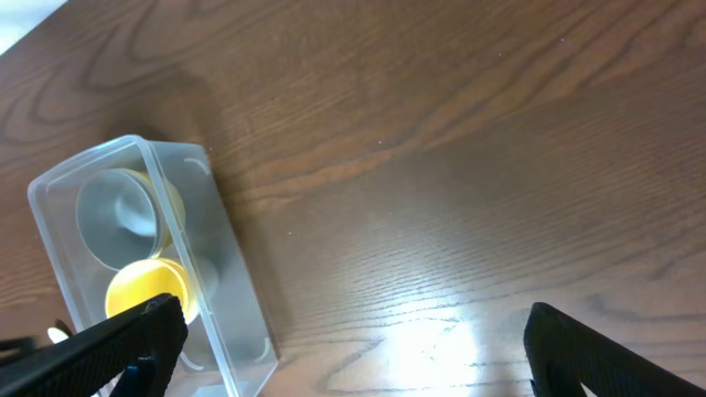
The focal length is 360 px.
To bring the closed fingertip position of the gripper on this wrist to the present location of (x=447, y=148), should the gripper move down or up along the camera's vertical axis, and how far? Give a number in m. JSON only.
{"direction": "up", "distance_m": 0.082}

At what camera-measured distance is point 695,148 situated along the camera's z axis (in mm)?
289

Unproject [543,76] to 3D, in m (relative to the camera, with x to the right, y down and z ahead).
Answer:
(0.171, -0.106, 0.313)

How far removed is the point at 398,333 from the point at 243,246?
0.209 m

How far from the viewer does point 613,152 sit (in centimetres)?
30.6

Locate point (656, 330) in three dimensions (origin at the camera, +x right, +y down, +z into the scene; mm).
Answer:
(274, 119, 317)

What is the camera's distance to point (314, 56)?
372mm

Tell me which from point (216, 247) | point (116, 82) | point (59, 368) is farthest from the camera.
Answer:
point (116, 82)

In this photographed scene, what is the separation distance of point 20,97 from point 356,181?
516 mm

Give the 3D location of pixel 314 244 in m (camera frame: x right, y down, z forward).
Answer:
(-0.039, 0.053, 0.406)

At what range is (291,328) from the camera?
432 millimetres

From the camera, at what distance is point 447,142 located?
346 millimetres

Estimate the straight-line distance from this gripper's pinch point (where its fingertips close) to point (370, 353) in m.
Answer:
0.344

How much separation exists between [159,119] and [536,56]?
42.4cm

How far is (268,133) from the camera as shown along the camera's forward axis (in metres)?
0.402

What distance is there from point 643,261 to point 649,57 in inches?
6.80

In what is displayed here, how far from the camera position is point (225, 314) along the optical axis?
14.94 inches

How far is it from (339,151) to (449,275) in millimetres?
171

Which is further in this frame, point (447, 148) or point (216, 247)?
point (216, 247)

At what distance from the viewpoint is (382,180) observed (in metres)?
0.371

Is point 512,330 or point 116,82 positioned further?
point 116,82

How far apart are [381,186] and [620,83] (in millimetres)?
225

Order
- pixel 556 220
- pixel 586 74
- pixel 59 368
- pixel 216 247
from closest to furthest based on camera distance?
1. pixel 59 368
2. pixel 586 74
3. pixel 556 220
4. pixel 216 247

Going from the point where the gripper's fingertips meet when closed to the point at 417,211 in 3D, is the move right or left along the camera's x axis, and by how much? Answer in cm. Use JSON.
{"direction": "right", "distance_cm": 6.9}

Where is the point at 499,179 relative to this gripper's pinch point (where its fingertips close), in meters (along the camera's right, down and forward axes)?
(0.141, -0.052, 0.242)

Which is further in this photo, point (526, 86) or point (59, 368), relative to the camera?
point (526, 86)

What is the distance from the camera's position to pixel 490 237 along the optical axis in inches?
13.69
